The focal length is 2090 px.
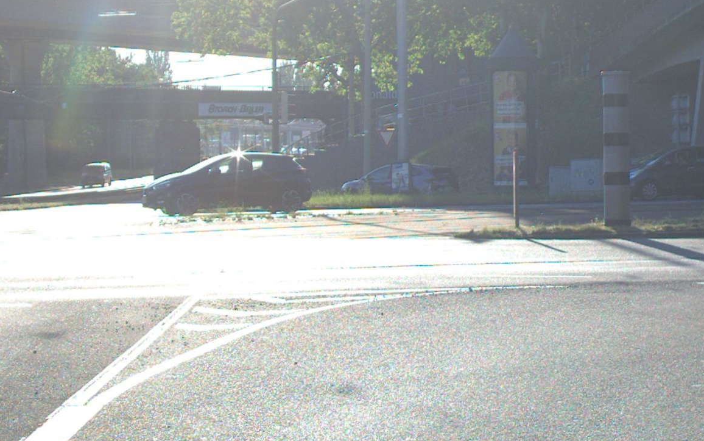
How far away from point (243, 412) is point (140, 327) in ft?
18.4

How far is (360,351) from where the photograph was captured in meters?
15.3

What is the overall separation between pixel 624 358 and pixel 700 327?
277cm

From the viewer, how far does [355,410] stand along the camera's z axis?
39.0 ft

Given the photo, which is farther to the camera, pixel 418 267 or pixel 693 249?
pixel 693 249

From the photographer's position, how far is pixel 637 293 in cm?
2086

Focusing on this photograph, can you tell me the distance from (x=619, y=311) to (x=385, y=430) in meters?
8.03

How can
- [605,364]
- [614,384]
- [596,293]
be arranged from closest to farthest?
[614,384] → [605,364] → [596,293]

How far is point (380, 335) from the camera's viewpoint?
16701 millimetres

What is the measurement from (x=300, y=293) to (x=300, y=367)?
667 cm

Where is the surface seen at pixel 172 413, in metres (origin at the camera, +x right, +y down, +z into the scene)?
(-1.02, 1.08, 11.91)

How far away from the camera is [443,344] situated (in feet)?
51.9

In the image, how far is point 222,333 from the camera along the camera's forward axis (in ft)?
55.0

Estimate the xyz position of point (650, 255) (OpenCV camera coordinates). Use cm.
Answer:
(391, 46, 2731)

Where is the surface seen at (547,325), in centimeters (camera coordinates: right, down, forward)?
(163, 87, 1742)

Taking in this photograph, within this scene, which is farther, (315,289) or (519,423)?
(315,289)

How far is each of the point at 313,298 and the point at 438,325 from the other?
2869 mm

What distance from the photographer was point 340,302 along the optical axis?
19877 millimetres

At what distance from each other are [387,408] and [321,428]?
1209 mm

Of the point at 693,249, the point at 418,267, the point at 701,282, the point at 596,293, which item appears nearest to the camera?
the point at 596,293

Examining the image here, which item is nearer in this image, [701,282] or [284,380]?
[284,380]

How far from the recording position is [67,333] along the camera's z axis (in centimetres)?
1712

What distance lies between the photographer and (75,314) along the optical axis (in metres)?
18.8
